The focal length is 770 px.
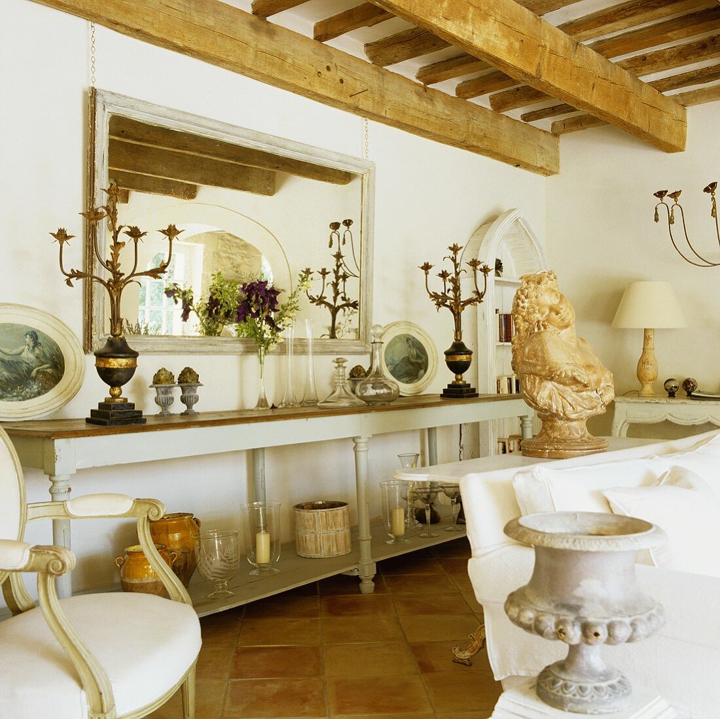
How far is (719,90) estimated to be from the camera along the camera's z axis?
197 inches

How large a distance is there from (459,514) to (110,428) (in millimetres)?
2497

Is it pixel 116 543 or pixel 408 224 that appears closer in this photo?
pixel 116 543

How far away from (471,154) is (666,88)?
1294mm

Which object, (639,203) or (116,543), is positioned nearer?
(116,543)

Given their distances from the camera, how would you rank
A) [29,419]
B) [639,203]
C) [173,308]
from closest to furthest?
[29,419], [173,308], [639,203]

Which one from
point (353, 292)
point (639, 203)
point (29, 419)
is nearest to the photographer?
point (29, 419)

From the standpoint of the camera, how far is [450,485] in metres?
4.30

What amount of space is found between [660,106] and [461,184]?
1.37 meters

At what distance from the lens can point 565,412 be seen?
109 inches

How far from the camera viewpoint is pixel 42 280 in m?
3.08

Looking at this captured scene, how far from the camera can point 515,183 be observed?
568cm

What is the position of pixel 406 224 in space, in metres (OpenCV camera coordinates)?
(0.29, -0.84, 4.77)

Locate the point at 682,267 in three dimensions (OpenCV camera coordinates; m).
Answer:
(2.22, -0.64, 5.29)

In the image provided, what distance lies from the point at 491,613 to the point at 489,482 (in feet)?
1.14

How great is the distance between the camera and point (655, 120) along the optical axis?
4.95 metres

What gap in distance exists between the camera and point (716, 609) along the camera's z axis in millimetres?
1583

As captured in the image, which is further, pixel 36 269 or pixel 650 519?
pixel 36 269

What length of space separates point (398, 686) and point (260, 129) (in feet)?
8.74

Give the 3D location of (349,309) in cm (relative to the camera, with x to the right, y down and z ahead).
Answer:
(-6, -28, 432)

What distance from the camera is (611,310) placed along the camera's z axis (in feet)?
18.4

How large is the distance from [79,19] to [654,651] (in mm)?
3098

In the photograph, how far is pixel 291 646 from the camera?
9.95 ft
